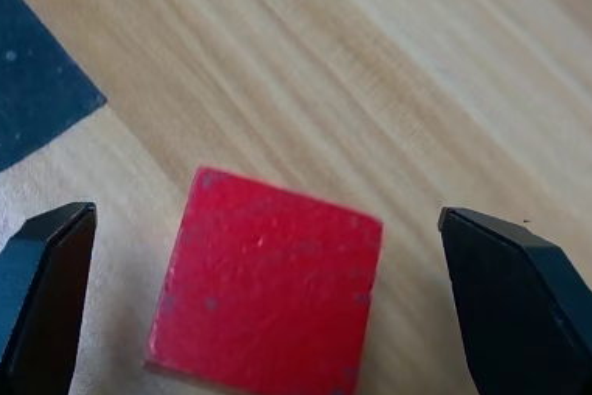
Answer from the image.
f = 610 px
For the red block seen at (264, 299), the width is 0.046 m.
